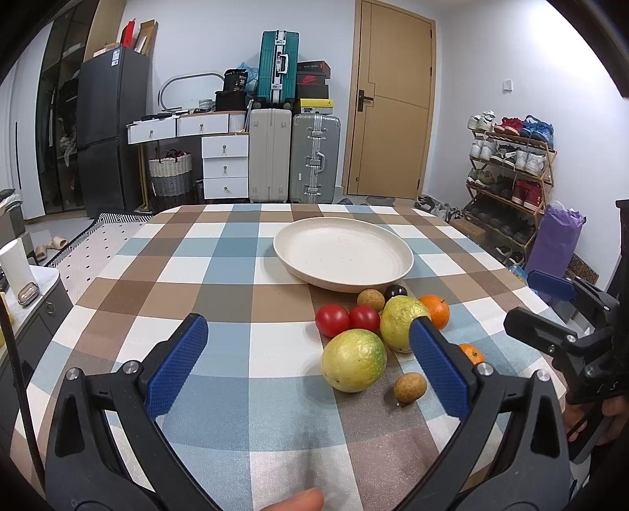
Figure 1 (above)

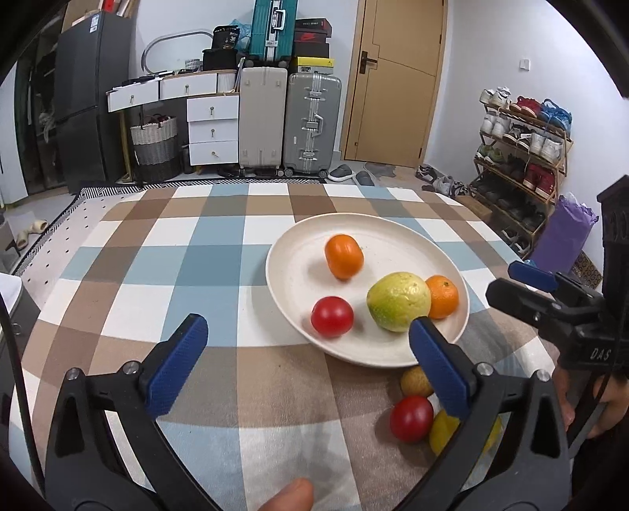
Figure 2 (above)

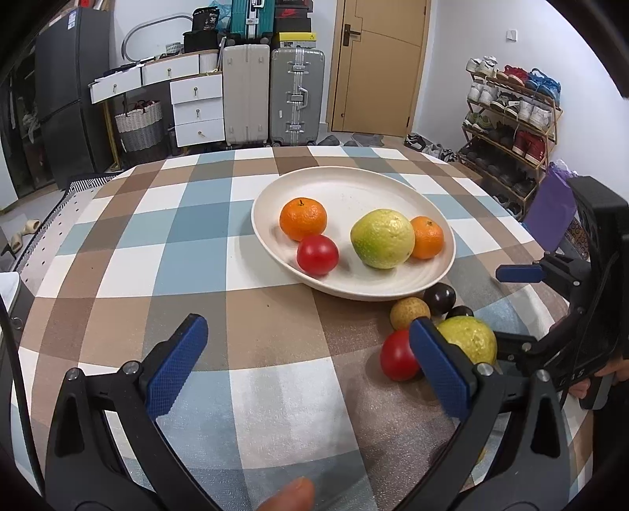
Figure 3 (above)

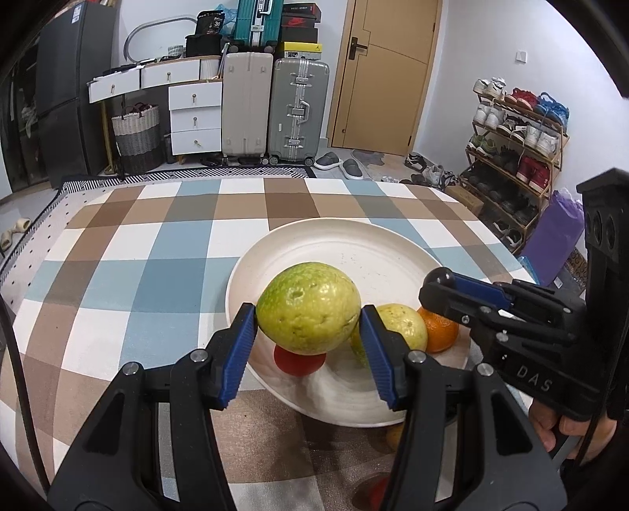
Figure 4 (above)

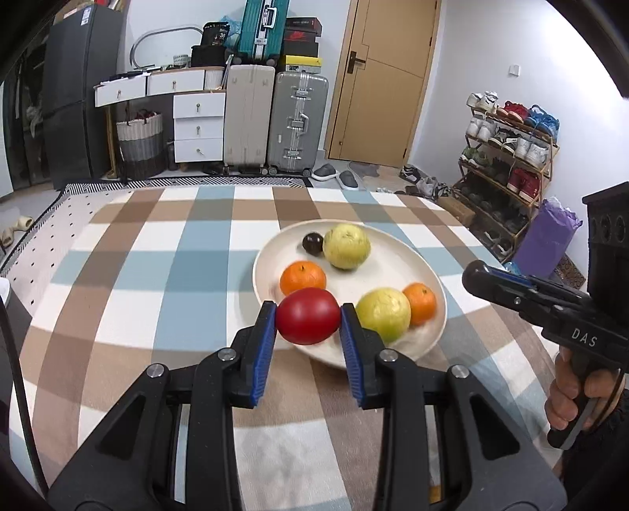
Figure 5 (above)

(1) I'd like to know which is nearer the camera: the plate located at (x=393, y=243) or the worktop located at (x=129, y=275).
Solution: the worktop
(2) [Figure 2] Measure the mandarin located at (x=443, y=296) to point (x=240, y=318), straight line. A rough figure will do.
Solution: roughly 174mm
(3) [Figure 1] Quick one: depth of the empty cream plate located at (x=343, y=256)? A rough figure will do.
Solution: roughly 357mm
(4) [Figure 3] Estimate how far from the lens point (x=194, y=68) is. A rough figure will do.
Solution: roughly 1166mm
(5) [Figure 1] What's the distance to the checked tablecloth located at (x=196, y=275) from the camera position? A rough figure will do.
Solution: roughly 290mm
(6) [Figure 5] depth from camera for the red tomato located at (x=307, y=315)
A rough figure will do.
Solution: roughly 107mm
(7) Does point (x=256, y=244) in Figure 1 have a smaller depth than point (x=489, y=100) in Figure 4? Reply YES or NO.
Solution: YES
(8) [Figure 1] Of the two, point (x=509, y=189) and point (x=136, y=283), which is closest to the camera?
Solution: point (x=136, y=283)
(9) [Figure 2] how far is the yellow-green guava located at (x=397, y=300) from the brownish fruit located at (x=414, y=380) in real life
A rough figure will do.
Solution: roughly 59mm
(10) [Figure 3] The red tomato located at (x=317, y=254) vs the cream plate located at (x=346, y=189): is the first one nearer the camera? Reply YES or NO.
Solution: YES
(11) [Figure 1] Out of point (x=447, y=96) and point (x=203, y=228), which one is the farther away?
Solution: point (x=447, y=96)
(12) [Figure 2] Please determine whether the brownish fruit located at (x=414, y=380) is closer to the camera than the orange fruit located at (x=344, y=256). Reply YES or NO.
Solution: YES
